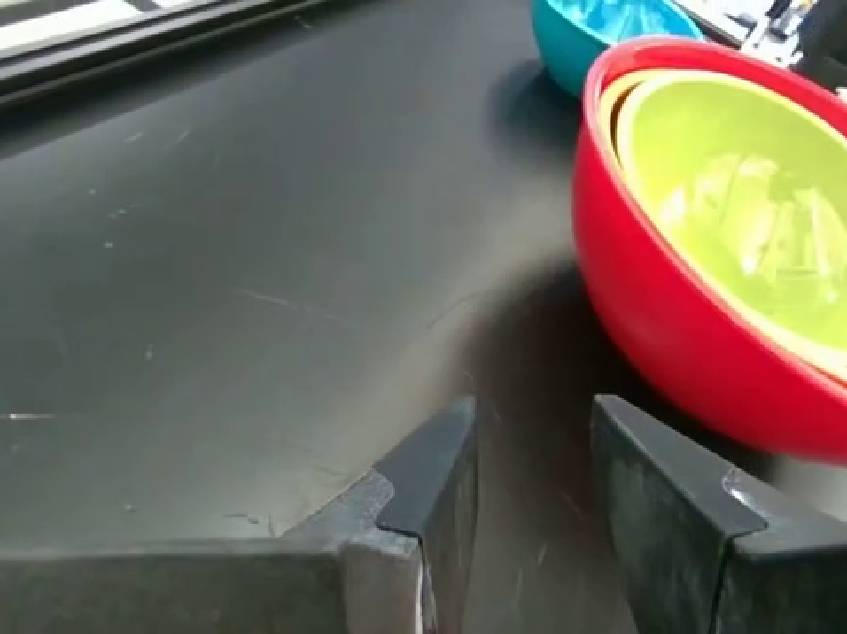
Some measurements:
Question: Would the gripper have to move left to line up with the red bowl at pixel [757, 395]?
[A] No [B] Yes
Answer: [A] No

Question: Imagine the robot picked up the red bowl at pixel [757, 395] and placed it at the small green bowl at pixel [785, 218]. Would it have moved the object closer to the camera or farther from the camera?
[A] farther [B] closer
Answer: [A] farther

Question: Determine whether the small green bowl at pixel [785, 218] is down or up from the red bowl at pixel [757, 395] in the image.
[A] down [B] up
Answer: [B] up

